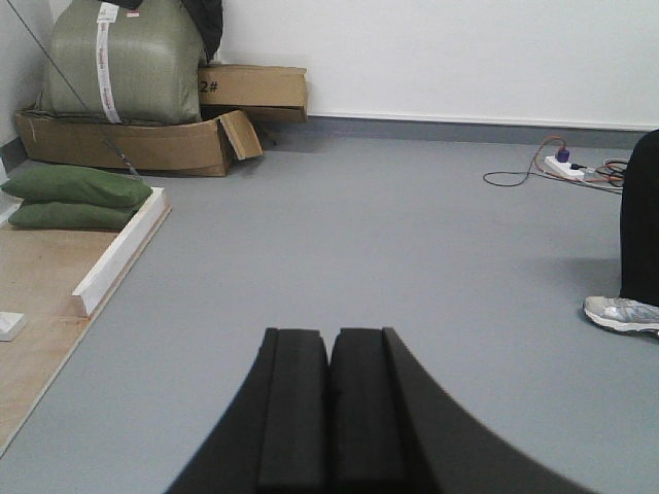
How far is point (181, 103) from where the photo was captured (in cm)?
207.8

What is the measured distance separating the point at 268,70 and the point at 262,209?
0.75 metres

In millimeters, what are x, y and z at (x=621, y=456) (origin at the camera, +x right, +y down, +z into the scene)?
(643, 501, 1127)

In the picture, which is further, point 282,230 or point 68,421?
point 282,230

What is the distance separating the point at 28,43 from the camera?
2.32 metres

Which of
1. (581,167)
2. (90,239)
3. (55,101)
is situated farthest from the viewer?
(581,167)

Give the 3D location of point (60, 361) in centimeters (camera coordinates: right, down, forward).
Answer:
(-67.9, 33.6, 130.0)

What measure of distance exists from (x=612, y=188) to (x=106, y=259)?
2.05 metres

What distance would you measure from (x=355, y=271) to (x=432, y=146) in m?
1.17

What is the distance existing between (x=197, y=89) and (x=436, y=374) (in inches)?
60.91

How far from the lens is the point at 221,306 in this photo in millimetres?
1521

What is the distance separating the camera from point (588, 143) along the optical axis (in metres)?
2.61

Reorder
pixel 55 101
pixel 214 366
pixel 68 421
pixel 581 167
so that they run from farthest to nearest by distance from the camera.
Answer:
pixel 581 167, pixel 55 101, pixel 214 366, pixel 68 421

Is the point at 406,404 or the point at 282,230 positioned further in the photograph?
the point at 282,230

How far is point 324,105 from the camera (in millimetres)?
2633

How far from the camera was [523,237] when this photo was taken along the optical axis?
1895mm

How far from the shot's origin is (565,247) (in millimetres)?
1840

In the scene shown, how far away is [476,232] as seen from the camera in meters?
1.92

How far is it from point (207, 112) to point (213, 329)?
1252mm

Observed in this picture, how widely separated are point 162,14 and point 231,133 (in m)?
0.54

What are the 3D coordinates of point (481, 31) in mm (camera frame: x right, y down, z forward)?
(704, -915, 2369)

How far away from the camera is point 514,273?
66.95 inches

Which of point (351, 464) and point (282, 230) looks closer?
point (351, 464)
